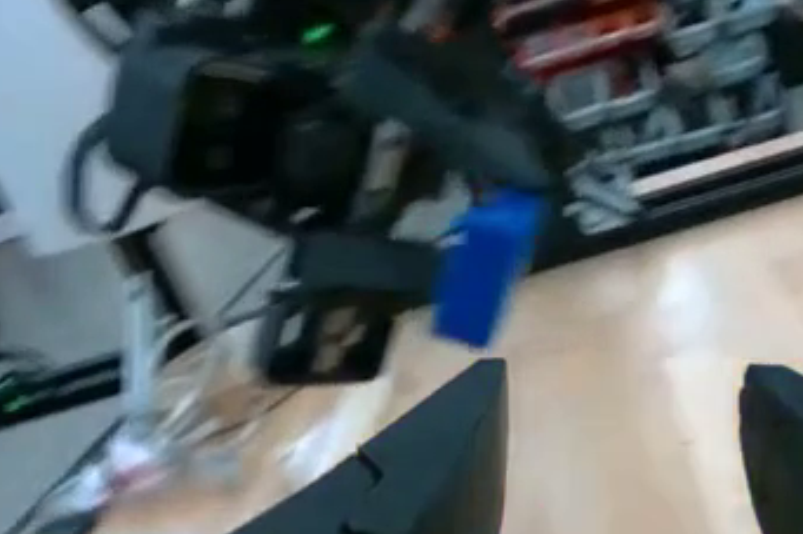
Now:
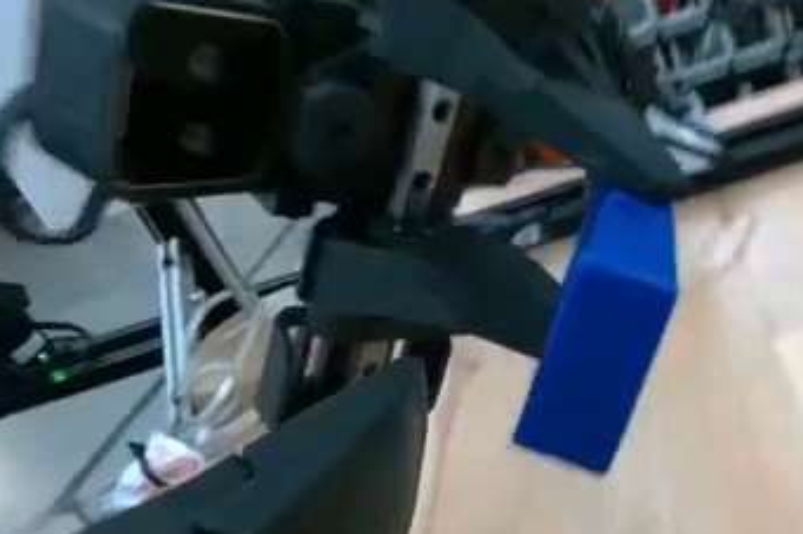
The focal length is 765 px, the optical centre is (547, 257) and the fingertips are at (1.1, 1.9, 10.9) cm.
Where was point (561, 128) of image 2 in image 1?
[469, 151]
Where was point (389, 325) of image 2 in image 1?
[353, 293]
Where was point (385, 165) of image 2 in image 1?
[352, 179]
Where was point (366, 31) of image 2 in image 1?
[339, 86]
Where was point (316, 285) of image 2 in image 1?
[302, 268]
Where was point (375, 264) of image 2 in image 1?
[346, 248]
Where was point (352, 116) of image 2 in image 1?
[329, 144]
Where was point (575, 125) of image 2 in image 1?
[478, 149]
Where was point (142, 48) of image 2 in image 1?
[190, 94]
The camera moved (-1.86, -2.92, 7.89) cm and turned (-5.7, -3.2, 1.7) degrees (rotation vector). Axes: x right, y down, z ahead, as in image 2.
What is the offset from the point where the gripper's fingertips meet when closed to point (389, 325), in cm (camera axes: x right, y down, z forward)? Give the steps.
Same point in image 1: (353, 293)
Lens distortion: small
Corrected for the turn = (353, 293) rotated by (5.7, 3.2, -1.7) degrees = (398, 222)
Parallax in y = 222 - 325 = -103 px
Pixels from centre = 222 - 257 = -35 px
Depth = (focal length · move down - pixels from centre · move ahead) / parallax = (765 · (-2.92) - (-35) · 7.89) / (-103) = (-2233.8 - (-276.15)) / (-103) = -1957.65 / (-103) = 19.0 cm
Right of the camera = (x - centre x) · depth / focal length = (389 - 547) · 19.0 / 765 = -3.9 cm
Down from the camera = (y - centre y) · depth / focal length = (325 - 257) · 19.0 / 765 = 1.7 cm
From the fingertips = (right, down, depth) - fingertips = (-3.9, 1.7, 19.0) - (1.1, 1.9, 10.9) = (-5.0, -0.2, 8.1) cm
Would closing now pinch that exact spot? no
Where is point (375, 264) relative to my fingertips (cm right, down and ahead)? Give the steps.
Same point in image 1: (346, 248)
Lens distortion: small
Corrected for the turn = (346, 248) rotated by (5.7, 3.2, -1.7) degrees = (389, 177)
Parallax in y = 177 - 264 = -87 px
Pixels from centre = 177 - 257 = -80 px
Depth = (focal length · move down - pixels from centre · move ahead) / parallax = (765 · (-2.92) - (-80) · 7.89) / (-87) = (-2233.8 - (-631.2)) / (-87) = -1602.6 / (-87) = 18.4 cm
Right of the camera = (x - centre x) · depth / focal length = (375 - 547) · 18.4 / 765 = -4.1 cm
Down from the camera = (y - centre y) · depth / focal length = (264 - 257) · 18.4 / 765 = 0.2 cm
From the fingertips = (right, down, depth) - fingertips = (-4.1, 0.2, 18.4) - (1.1, 1.9, 10.9) = (-5.2, -1.7, 7.5) cm
Would closing now pinch that exact spot? no
